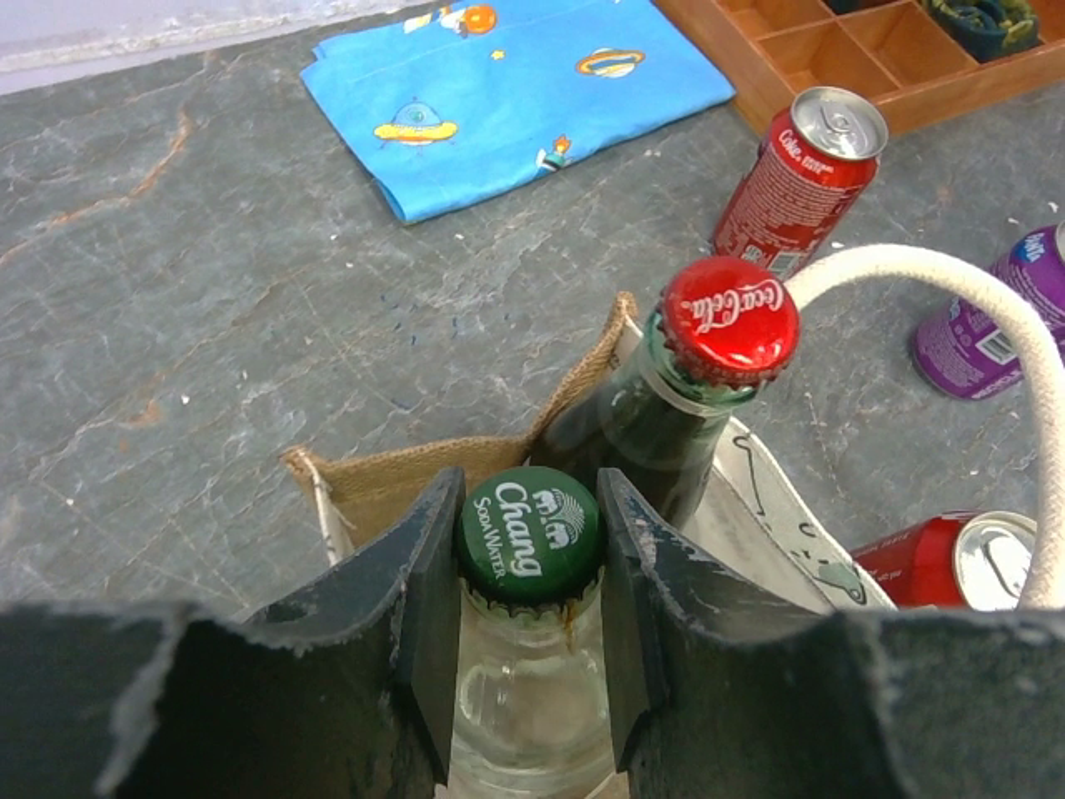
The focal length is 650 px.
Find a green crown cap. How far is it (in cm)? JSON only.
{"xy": [530, 533], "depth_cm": 11.0}
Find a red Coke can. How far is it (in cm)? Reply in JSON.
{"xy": [819, 153], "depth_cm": 34.1}
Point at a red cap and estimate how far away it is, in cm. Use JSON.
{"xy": [729, 317], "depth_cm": 12.1}
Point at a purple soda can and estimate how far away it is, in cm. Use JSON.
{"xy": [962, 353], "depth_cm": 38.8}
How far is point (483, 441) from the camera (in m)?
0.202
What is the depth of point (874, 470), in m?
0.390
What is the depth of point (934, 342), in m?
0.406
